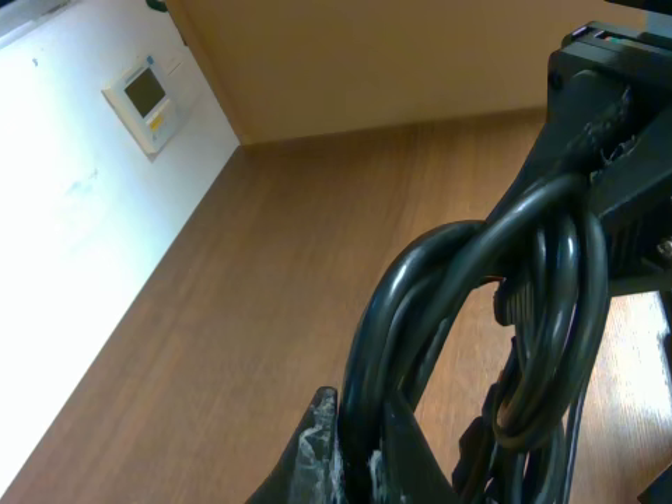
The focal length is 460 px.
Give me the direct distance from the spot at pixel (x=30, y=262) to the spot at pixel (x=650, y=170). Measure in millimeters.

684 millimeters

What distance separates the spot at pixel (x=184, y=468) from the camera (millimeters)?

515 millimeters

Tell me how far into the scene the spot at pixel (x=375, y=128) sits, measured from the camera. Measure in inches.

35.5 inches

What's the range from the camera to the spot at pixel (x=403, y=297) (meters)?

0.100 meters

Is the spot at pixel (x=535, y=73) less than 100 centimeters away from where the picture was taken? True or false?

true

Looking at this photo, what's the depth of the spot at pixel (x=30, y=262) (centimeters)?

60.7 centimeters

